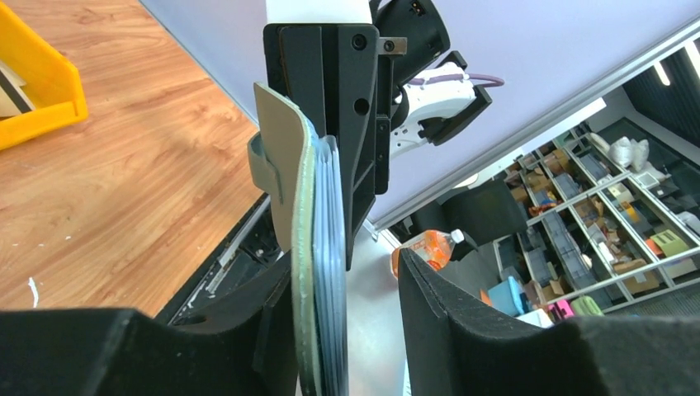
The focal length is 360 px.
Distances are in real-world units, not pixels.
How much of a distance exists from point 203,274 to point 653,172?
563.3 centimetres

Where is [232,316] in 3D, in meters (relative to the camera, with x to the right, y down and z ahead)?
(-0.025, 0.023, 0.071)

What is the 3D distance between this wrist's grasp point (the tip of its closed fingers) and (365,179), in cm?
7.4

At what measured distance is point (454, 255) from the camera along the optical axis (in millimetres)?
2516

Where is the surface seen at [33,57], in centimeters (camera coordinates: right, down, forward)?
(-40.3, -18.0, 44.0)

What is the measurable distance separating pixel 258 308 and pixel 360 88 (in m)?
0.13

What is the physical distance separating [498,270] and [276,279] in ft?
17.45

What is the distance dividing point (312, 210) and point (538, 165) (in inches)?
261.95

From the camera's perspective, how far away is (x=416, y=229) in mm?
2557

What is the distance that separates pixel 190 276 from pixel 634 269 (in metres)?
4.59

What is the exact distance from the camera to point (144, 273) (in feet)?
1.51

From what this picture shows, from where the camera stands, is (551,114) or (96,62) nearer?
(96,62)

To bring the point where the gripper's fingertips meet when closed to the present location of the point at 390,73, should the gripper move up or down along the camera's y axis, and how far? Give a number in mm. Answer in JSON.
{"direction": "up", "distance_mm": 96}

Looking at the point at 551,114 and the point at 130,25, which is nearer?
the point at 130,25

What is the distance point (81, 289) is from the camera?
0.40 metres

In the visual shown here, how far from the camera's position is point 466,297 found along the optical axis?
0.09 meters

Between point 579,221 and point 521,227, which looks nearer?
point 521,227

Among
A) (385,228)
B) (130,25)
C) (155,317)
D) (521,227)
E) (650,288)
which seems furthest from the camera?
(650,288)

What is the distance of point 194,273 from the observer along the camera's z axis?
51.9cm

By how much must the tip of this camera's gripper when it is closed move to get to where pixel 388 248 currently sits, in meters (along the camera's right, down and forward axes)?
(0.092, 0.116, 0.869)

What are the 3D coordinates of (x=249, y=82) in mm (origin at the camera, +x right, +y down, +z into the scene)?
(-265, -295, 881)

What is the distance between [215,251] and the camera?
56.9cm

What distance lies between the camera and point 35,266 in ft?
1.24

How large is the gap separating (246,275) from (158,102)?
351mm

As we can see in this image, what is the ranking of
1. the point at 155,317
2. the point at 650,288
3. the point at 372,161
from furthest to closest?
the point at 650,288 → the point at 155,317 → the point at 372,161

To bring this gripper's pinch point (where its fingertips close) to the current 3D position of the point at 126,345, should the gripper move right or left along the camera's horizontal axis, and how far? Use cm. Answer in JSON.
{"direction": "left", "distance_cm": 2.1}

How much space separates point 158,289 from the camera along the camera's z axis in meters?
0.47
